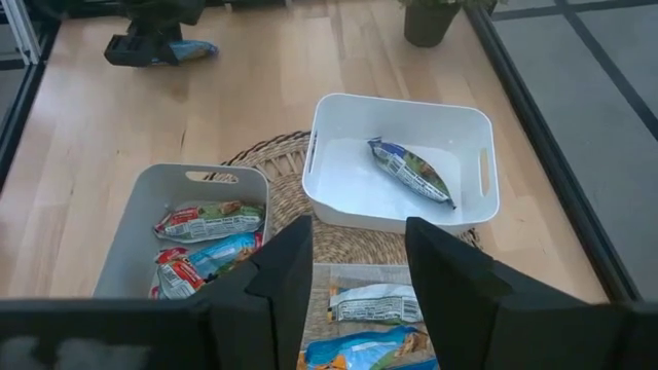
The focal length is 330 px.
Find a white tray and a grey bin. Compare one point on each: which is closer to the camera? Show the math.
White tray: at (339, 117), depth ≈ 41.9 cm
Grey bin: at (139, 222), depth ≈ 34.5 cm
Depths: 34.5 < 41.9
Closer to the camera: grey bin
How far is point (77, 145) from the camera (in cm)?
46.3
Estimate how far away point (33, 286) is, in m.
0.374
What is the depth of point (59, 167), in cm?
44.7
